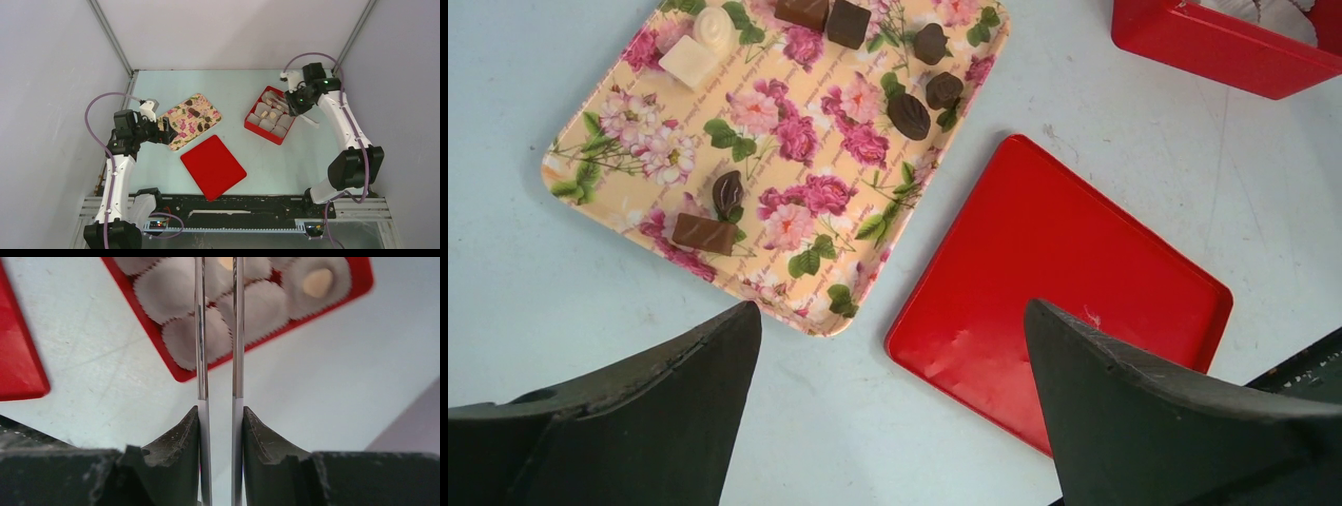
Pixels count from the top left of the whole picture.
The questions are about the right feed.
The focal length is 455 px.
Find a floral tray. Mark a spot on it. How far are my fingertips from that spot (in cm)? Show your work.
Where the fingertips would meet: pixel (890, 308), depth ≈ 14.9 cm
Floral tray: pixel (566, 169), depth ≈ 28.1 cm
Ahead = object depth - fingertip depth = 28.1 - 14.9 = 13.2 cm
Right of the fingertips ≈ -20.5 cm
Down from the fingertips ≈ -7.1 cm
Straight-line distance = √(ahead² + right² + down²) = √(13.2² + (-20.5)² + (-7.1)²) = 25.4 cm
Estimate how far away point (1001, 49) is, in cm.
37.1
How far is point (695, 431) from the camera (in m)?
0.100
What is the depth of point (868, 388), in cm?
31.6
